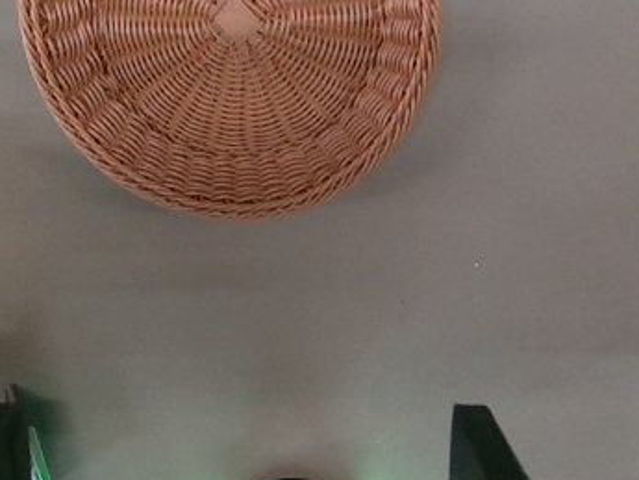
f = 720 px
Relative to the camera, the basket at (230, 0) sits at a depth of 0.515 metres.
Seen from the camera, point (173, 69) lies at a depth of 0.541 metres.
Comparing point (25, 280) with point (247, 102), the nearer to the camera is point (247, 102).
